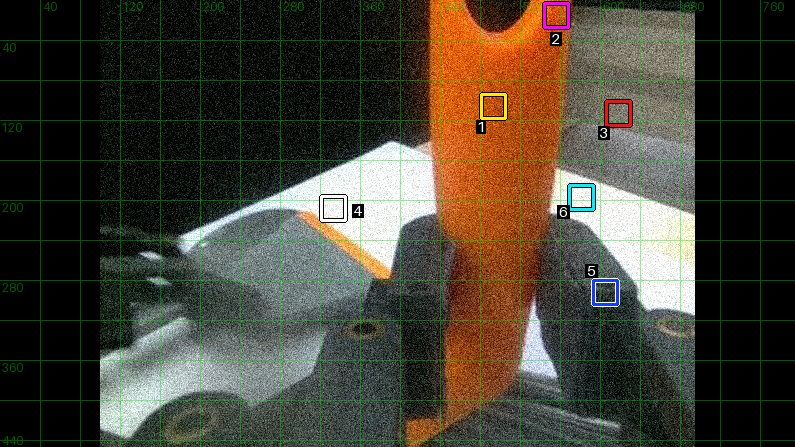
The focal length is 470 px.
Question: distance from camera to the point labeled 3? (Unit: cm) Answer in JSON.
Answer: {"result_cm": 145.2}

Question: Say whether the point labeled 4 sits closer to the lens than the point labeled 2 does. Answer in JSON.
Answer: {"result": false}

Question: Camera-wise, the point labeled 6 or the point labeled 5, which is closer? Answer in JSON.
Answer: {"result": "point labeled 5"}

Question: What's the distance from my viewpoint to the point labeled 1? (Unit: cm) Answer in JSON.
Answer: {"result_cm": 7.8}

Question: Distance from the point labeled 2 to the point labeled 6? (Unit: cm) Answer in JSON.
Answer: {"result_cm": 45.1}

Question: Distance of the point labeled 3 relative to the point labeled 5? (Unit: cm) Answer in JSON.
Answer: {"result_cm": 158.7}

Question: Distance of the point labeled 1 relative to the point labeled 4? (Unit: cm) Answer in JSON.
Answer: {"result_cm": 45.4}

